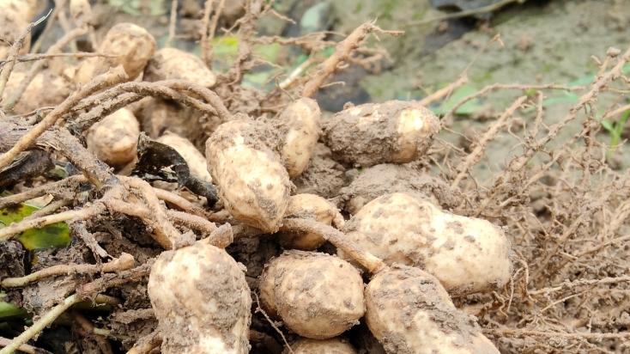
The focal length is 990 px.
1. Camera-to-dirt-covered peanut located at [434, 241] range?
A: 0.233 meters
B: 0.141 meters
A: 0.233 meters
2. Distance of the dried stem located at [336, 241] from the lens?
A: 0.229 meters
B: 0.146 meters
A: 0.229 meters
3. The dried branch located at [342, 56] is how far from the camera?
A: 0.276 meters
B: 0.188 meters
A: 0.276 meters
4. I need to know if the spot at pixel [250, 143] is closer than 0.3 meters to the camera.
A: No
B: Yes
B: Yes
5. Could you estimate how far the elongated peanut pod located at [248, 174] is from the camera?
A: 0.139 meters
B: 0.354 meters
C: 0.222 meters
C: 0.222 meters
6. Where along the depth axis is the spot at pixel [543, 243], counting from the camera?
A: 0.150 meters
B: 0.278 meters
B: 0.278 meters
